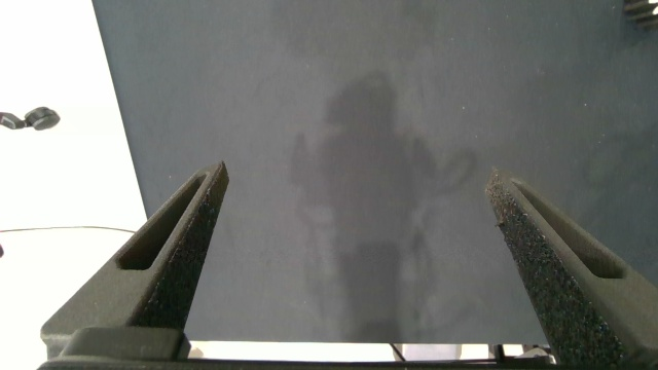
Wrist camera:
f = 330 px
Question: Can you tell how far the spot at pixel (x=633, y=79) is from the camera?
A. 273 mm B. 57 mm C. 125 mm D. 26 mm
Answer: A.

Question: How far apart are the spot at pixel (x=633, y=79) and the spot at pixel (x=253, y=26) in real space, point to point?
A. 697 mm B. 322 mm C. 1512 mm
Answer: B.

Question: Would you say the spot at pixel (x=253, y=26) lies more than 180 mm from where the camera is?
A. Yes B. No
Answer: A.

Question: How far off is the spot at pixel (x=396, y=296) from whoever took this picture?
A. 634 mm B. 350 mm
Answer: B.

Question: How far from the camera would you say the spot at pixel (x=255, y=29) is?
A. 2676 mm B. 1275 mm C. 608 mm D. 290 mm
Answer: D.

